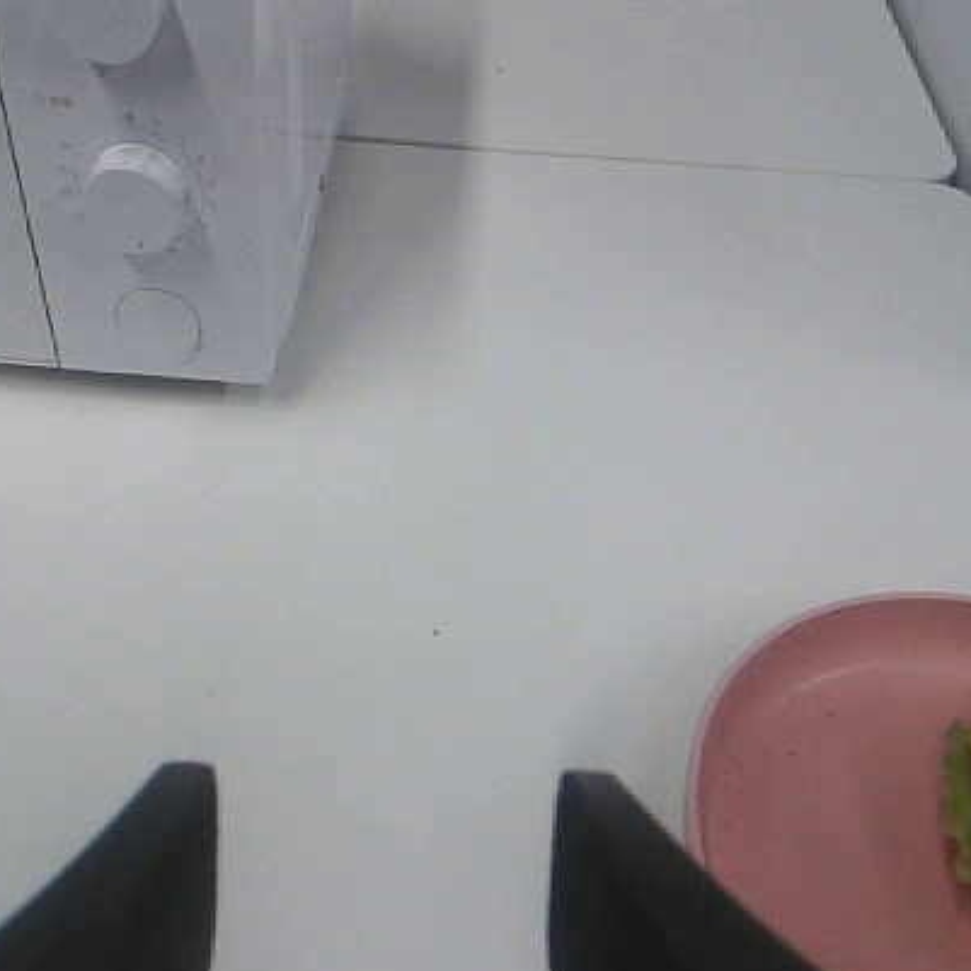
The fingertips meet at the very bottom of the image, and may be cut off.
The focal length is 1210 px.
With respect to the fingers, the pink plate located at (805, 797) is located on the right.
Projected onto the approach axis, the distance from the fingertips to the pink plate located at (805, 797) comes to 23.1 centimeters.
